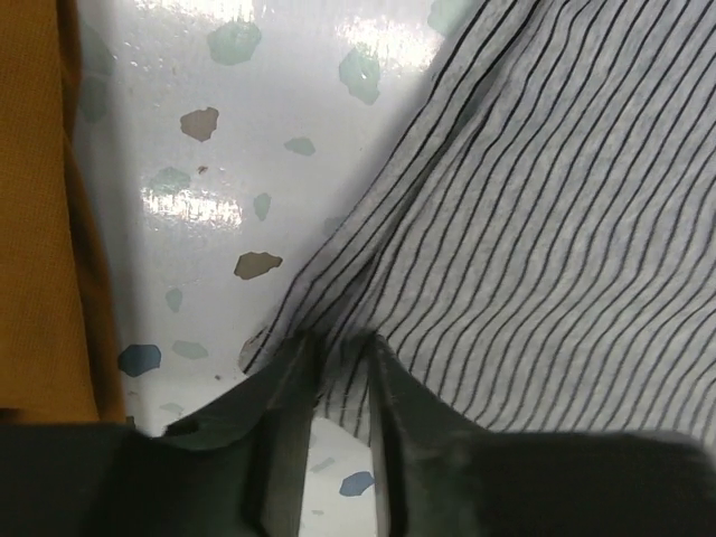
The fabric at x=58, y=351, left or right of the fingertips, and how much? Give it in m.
Left: 0.072 metres
